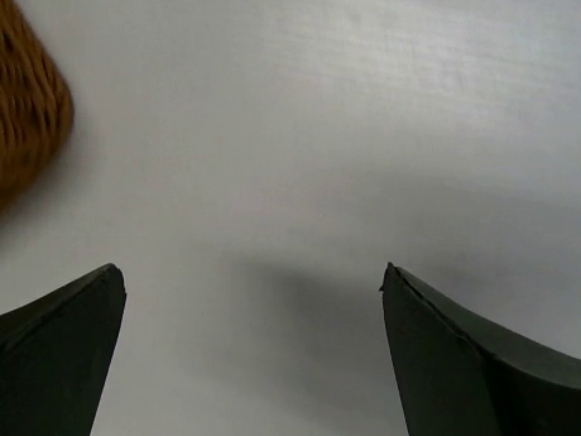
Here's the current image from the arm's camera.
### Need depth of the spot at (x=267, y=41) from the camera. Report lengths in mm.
230 mm

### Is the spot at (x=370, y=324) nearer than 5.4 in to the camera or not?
No

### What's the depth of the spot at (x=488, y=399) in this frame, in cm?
8.0 cm

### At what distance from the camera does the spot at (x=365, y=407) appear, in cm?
24.3 cm

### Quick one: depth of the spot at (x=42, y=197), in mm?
279 mm

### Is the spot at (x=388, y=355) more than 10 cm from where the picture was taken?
Yes

